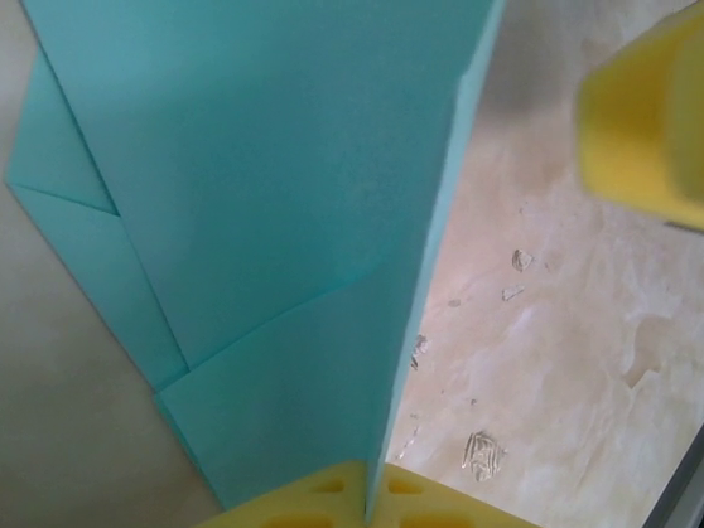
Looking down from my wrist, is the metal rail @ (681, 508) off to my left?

no

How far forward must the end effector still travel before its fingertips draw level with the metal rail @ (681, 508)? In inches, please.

Approx. 4.3 in.

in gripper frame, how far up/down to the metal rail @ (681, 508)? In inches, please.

5.0 in down.

